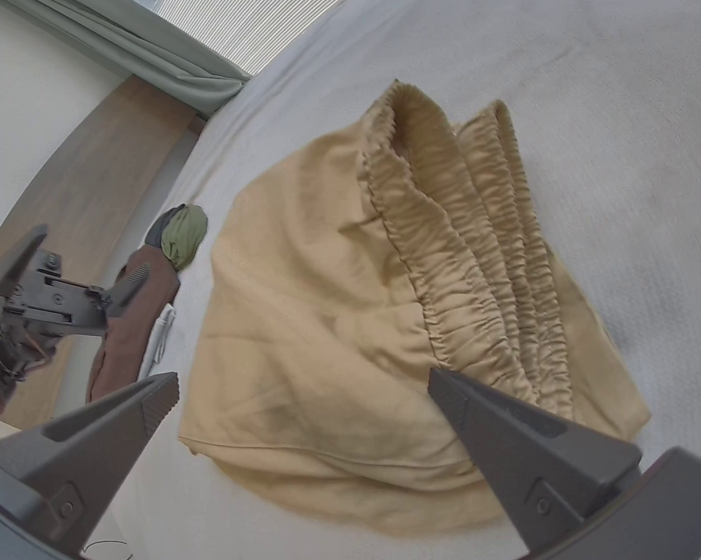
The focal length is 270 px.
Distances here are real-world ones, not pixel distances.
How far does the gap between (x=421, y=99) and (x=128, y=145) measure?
1216mm

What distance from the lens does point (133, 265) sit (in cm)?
43.8

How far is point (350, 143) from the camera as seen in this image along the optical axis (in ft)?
0.517

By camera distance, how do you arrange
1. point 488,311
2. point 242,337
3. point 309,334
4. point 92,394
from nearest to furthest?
point 488,311
point 309,334
point 242,337
point 92,394

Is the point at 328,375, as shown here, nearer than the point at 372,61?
Yes

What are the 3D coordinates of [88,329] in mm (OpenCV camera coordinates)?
(-230, 54, 172)

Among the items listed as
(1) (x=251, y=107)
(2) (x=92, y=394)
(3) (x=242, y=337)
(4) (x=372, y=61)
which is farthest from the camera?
(1) (x=251, y=107)

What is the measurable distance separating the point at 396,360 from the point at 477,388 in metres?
0.034

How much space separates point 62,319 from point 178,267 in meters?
0.258

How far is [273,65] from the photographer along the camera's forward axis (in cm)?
72.4

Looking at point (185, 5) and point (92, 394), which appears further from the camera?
point (185, 5)

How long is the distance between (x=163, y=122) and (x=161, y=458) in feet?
4.245

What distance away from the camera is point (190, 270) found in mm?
369

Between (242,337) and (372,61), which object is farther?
(372,61)

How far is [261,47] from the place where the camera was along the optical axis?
870 millimetres

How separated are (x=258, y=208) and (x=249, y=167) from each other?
0.228 m

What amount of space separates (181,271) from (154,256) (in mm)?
86

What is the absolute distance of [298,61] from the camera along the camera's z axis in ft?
1.674

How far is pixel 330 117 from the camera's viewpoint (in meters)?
0.271

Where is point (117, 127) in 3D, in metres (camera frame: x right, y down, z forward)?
(-0.935, -0.603, 0.722)

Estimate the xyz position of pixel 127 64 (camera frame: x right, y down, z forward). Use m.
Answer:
(-0.925, -0.907, 0.666)

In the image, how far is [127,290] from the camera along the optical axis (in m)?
0.195

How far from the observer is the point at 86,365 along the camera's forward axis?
22.60 inches
